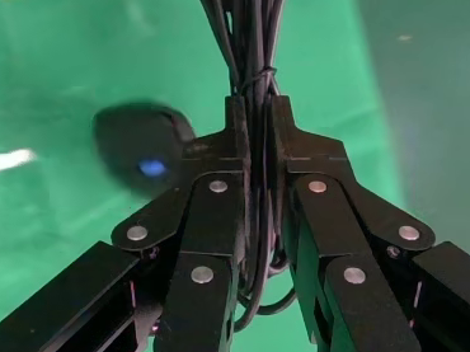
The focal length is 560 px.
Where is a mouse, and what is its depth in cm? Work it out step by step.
Position in the image: (141, 131)
Edges: (120, 181), (154, 103)
Span in pixels = sqrt((154 - 120)**2 + (181 - 103)**2) = 85 px
Physical span ~ 5.6 cm
Depth = focal length * physical span / span in pixels = 560 * 5.6 / 85 = 36.9 cm
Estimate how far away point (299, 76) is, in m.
0.42
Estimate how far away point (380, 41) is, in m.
0.45
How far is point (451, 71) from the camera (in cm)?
47.3
